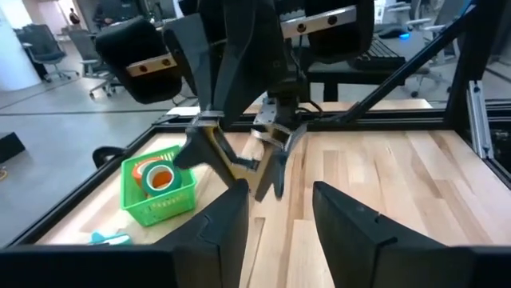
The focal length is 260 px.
Prompt: The roll located at (160, 175): nearer than 100mm to the end effector's fingertips?
Response: no

Prompt: Tell me the horizontal and vertical moves to align the end effector with the green basket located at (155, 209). Use mm.
Response: left by 171mm, then down by 173mm

Prompt: tcp to the green basket along the approach axis, how far
Use mm.
Response: about 248mm

